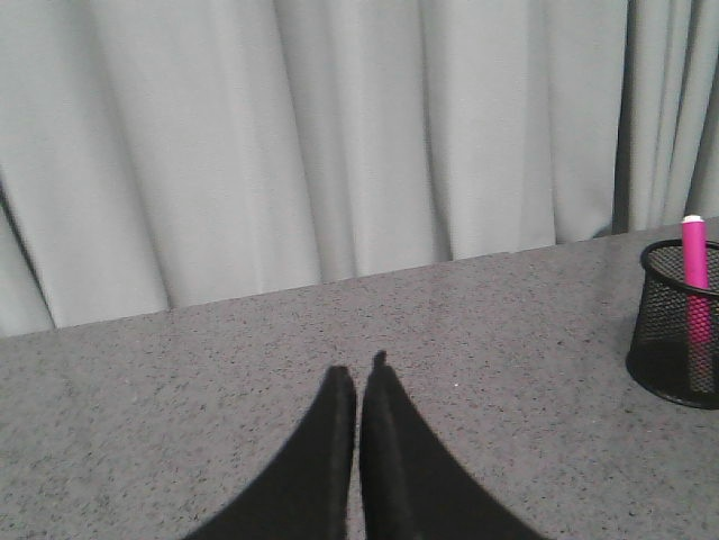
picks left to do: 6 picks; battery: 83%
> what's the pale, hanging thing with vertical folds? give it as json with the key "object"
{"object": "curtain"}
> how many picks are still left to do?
6 picks
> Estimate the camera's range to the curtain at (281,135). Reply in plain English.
The camera is separated from the curtain at (281,135) by 20.0 in.
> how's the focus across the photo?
the scene is fairly sharp, but the gripper fingers up close are blurry.
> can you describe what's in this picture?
a black mesh holder with a bright pink stick-like object in it sits at the right of a speckled grey surface, with pale curtains behind and dark gripper fingers poking in from the bottom.
